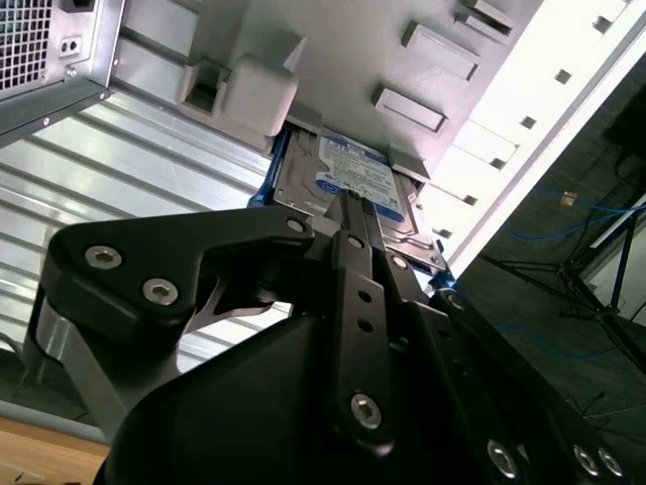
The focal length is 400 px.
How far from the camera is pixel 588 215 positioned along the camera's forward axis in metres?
1.298

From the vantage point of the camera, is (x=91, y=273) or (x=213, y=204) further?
(x=213, y=204)

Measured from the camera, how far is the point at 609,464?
80 mm

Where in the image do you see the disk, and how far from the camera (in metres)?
(358,173), 0.269 metres

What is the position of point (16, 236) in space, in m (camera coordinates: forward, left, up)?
(0.398, 0.308, 0.003)

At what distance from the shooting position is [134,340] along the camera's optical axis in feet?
0.229

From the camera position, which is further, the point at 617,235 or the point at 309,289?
the point at 617,235

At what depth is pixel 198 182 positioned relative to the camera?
1.189 feet

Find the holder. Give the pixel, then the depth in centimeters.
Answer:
[252,91], 17.9 centimeters

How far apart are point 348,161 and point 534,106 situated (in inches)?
6.58

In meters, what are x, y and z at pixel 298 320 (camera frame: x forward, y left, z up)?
(0.089, 0.005, -0.018)

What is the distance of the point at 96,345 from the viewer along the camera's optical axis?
2.81 inches

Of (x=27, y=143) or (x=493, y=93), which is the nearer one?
(x=493, y=93)

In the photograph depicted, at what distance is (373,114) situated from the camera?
320 mm

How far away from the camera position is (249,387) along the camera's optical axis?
0.067 m

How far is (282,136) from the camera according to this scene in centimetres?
28.7

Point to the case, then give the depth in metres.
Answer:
(49, 60), 0.251 metres

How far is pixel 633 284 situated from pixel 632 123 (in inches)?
19.91

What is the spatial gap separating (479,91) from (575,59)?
0.244ft

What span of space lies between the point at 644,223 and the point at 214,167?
51.93 inches
